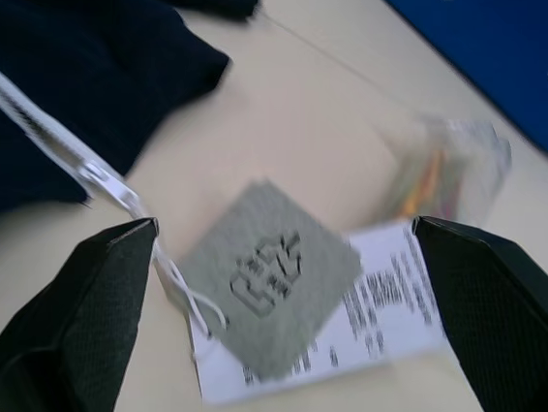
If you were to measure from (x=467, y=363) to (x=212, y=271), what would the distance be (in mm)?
114

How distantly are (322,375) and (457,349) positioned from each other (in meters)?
0.098

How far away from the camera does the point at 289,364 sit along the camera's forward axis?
0.165m

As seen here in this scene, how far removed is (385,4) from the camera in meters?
0.382

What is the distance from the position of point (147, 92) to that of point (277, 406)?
0.550 feet

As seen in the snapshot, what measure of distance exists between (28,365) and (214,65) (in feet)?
0.675

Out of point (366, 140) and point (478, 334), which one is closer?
point (478, 334)

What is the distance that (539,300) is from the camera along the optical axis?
0.206ft

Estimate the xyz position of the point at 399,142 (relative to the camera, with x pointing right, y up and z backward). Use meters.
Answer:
(0.095, 0.049, -0.294)

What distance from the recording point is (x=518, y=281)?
0.066m

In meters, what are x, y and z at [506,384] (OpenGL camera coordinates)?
(0.041, -0.031, -0.069)

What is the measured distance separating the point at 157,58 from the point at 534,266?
0.664ft

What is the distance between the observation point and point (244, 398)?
0.158 meters

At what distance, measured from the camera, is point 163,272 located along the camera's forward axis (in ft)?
0.563

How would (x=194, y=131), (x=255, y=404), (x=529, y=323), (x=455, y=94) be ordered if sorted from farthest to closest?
(x=455, y=94) → (x=194, y=131) → (x=255, y=404) → (x=529, y=323)

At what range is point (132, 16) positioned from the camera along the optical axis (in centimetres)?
20.9

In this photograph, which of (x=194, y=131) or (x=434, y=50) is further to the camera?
(x=434, y=50)

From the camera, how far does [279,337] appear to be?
166 mm

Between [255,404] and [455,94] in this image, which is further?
[455,94]

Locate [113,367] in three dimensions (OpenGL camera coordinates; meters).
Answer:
(-0.031, -0.031, -0.073)

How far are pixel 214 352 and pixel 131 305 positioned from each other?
0.090m

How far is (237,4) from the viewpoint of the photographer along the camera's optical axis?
0.280 metres

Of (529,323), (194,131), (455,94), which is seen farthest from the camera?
(455,94)
